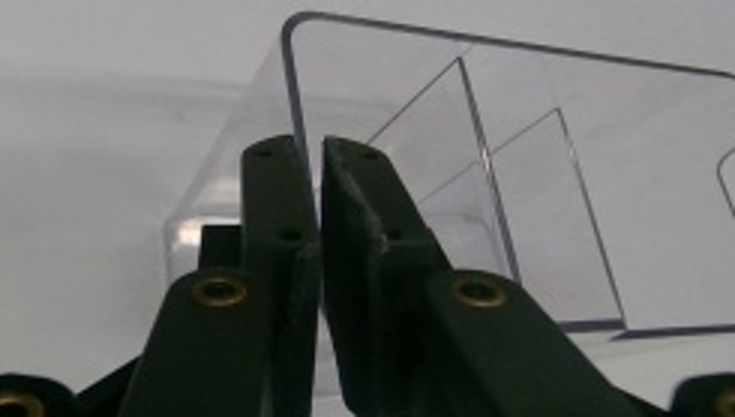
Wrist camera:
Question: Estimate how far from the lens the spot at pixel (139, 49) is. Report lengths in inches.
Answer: It's 8.4 inches away.

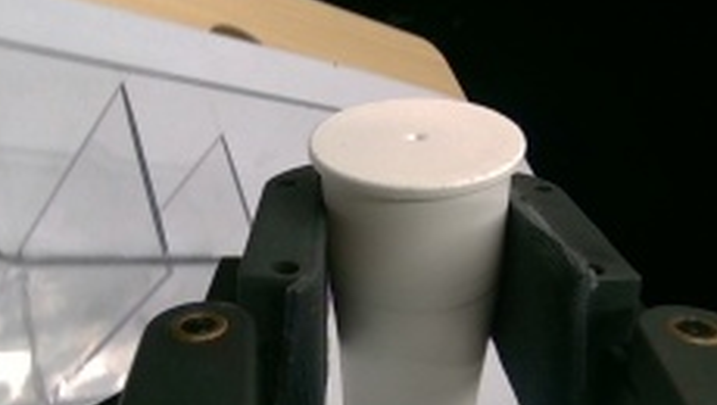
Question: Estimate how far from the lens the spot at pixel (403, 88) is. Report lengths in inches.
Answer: It's 19.7 inches away.

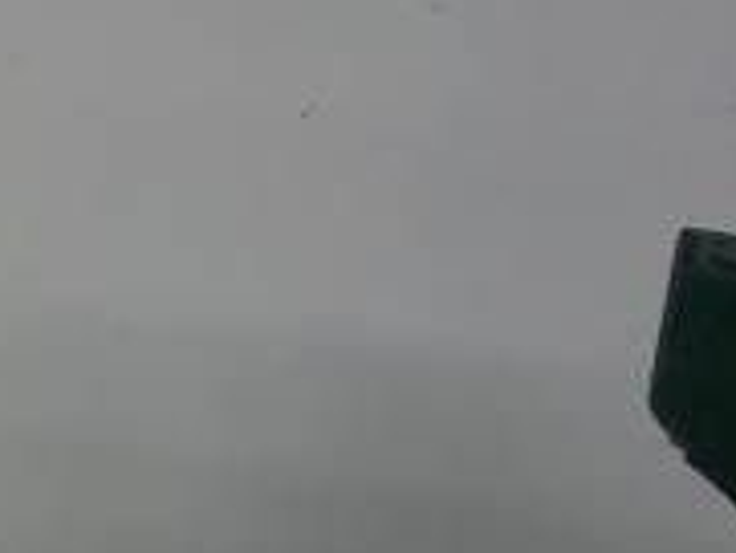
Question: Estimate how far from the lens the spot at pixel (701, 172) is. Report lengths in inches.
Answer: It's 8.6 inches away.

